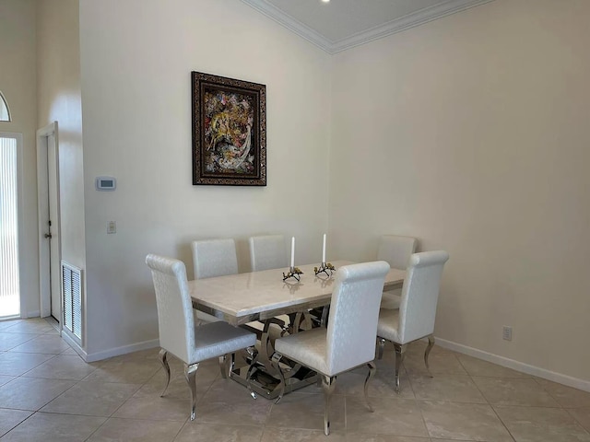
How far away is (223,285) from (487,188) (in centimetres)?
242

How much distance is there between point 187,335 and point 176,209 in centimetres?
172

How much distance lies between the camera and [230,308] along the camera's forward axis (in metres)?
2.50

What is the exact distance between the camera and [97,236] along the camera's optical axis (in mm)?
3533

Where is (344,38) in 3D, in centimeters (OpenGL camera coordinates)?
(57, 213, -480)

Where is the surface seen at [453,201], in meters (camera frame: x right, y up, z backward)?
(1.49, 0.19, -3.89)

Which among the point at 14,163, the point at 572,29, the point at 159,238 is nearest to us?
the point at 572,29

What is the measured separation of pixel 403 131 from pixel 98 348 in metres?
3.56

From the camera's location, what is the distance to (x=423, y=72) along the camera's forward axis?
410 cm

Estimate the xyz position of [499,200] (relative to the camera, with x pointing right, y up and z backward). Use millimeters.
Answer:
(1758, 179, -3559)

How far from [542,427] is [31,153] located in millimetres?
5377

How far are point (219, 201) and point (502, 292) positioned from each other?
2789mm

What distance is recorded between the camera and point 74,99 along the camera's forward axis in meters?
3.56

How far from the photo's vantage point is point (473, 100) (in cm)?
372

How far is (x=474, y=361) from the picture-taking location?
3.64 metres

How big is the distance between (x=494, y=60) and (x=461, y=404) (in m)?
2.81

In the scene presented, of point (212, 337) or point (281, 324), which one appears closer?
point (212, 337)

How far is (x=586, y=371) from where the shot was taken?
308 cm

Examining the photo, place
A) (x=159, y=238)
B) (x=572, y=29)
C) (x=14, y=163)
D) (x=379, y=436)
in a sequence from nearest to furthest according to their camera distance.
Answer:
(x=379, y=436) < (x=572, y=29) < (x=159, y=238) < (x=14, y=163)

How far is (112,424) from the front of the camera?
257 centimetres

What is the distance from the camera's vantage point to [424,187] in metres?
4.13

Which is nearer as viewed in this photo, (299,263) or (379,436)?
(379,436)

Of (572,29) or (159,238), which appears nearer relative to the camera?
(572,29)
